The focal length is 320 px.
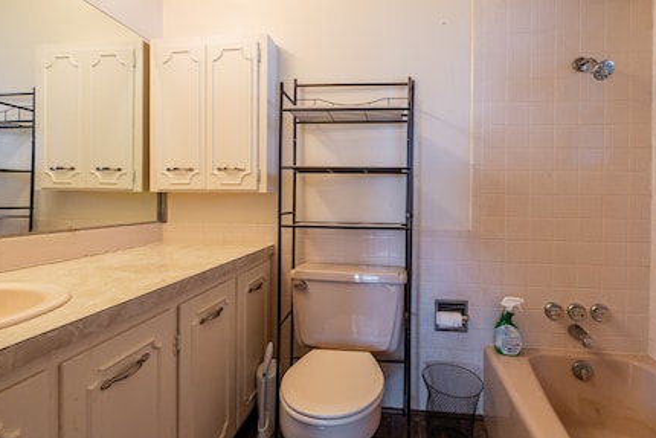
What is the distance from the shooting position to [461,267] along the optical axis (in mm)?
1556

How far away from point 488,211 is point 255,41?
1.39 meters

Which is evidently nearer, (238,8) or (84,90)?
(84,90)

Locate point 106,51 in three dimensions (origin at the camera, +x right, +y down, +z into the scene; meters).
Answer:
(-0.99, -0.78, 1.52)

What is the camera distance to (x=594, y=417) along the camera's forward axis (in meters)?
1.40

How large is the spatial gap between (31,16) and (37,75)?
0.21 m

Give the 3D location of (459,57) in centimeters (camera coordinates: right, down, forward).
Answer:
(67, -81, 148)

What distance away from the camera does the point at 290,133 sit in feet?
5.51

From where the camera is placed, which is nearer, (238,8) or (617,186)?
(617,186)

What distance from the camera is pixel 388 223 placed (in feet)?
5.30

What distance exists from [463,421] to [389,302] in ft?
2.28

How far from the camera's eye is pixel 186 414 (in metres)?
1.14

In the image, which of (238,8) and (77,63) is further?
(238,8)

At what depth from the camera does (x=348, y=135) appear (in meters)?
1.63

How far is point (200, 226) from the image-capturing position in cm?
184

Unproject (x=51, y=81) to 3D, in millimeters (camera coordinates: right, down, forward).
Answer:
(-1036, -534, 1301)

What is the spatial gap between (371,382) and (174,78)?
1.62m

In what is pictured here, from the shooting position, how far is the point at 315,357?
1.39 metres

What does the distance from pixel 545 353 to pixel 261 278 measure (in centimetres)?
138

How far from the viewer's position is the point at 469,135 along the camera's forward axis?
4.92 feet

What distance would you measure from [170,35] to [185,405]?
1.78 meters
